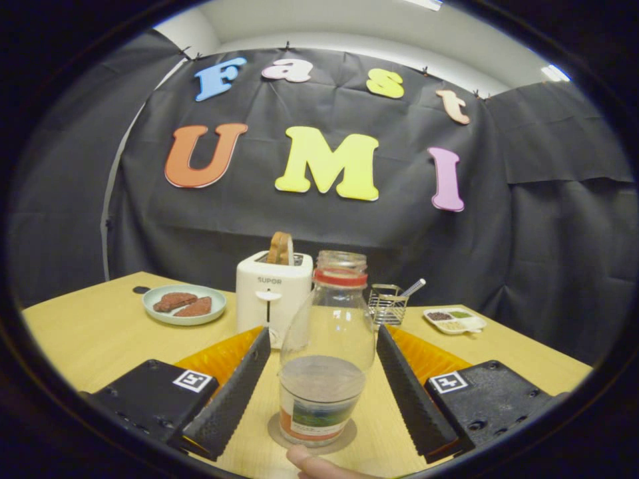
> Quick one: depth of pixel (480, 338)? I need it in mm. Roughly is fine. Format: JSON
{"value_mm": 354}
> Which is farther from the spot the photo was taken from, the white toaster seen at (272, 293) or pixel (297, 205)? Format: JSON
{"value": "pixel (297, 205)"}
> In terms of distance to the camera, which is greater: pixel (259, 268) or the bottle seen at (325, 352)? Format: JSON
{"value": "pixel (259, 268)"}
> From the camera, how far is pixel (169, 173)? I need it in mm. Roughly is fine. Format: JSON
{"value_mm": 646}
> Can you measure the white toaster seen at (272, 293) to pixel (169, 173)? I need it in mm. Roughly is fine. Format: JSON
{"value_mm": 712}
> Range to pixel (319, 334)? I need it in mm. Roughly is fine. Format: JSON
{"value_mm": 115}
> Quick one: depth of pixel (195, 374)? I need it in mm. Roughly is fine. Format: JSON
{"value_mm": 63}
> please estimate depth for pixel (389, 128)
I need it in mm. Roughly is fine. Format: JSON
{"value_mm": 708}
